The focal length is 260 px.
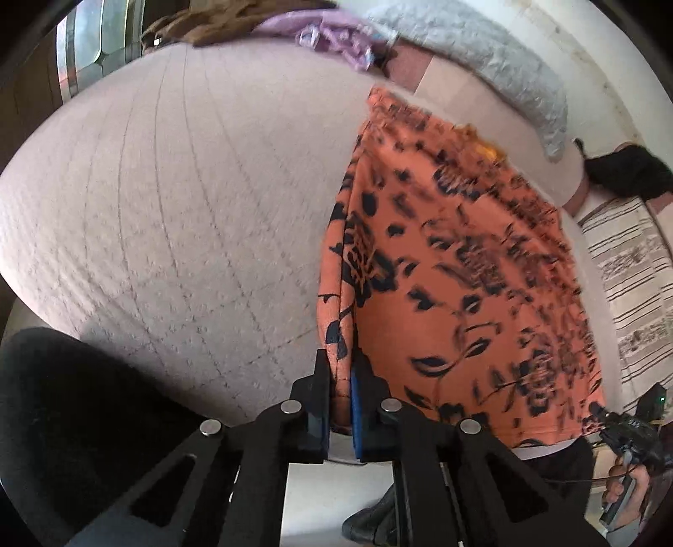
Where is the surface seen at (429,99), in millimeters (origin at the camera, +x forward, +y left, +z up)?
(513, -244, 491)

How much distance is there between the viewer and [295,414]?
7.5 centimetres

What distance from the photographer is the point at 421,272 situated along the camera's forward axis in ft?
0.63

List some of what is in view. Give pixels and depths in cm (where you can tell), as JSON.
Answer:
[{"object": "lilac cloth", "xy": [319, 30]}, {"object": "pale quilted bedspread", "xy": [177, 201], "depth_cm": 15.4}]

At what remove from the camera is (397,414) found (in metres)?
0.07

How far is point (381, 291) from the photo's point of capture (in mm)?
172

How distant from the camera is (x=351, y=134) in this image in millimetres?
268

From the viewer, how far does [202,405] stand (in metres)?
0.12

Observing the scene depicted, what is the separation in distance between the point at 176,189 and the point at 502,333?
292 mm

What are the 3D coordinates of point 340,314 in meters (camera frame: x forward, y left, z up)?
(0.126, -0.003, -0.013)

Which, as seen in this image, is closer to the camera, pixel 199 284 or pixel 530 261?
pixel 199 284

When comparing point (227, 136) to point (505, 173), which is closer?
point (227, 136)

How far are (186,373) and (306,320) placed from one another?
0.08m

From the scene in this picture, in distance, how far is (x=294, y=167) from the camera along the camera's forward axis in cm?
20.5

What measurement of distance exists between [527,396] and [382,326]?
16.8cm

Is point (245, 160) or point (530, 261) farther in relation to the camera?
point (530, 261)

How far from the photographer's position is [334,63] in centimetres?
40.5

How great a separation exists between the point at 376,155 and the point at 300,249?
147mm
